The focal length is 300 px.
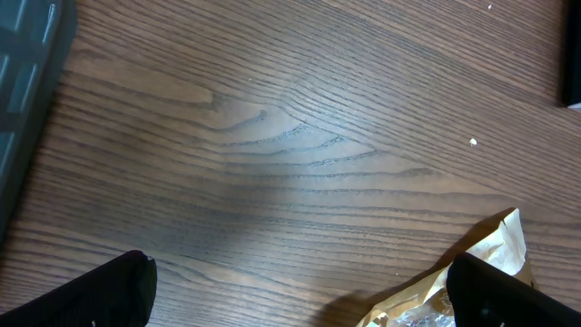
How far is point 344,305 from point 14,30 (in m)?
0.270

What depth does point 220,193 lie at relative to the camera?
0.218 metres

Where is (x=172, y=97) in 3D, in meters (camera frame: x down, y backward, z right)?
(-0.047, -0.205, -0.083)

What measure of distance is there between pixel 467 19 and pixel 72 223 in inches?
13.28

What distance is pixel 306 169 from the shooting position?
228mm

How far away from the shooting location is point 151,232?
0.697ft

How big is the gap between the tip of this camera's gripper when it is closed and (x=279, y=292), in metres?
0.157

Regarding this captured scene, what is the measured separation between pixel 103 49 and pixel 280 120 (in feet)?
0.417

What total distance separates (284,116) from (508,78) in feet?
0.652

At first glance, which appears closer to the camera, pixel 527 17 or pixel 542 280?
pixel 527 17

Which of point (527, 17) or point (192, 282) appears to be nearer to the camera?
point (192, 282)

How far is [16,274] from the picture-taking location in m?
0.199

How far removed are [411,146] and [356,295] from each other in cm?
13.3

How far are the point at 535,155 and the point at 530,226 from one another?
67 millimetres

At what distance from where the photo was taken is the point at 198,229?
0.716 ft

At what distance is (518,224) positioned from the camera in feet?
0.887

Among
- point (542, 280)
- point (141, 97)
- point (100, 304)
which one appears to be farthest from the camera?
point (542, 280)

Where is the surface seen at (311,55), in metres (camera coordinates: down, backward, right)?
(-0.081, -0.219, 0.015)

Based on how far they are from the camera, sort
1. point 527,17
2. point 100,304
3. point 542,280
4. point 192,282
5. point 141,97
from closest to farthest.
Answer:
1. point 100,304
2. point 141,97
3. point 192,282
4. point 527,17
5. point 542,280

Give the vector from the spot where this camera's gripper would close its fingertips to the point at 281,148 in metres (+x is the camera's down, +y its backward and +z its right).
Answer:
(-0.046, -0.128, -0.006)

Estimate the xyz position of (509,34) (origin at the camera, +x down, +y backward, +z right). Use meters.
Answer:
(-0.110, -0.247, 0.185)

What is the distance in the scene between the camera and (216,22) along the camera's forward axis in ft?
0.671

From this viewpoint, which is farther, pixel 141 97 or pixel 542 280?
pixel 542 280

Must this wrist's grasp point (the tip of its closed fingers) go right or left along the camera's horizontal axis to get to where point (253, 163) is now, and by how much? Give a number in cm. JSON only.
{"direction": "left", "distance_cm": 2.7}

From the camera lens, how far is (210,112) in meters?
0.210

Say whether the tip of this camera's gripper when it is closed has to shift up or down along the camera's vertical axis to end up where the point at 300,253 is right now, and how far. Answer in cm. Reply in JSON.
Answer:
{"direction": "down", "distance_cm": 3.7}

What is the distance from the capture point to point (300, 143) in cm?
22.5
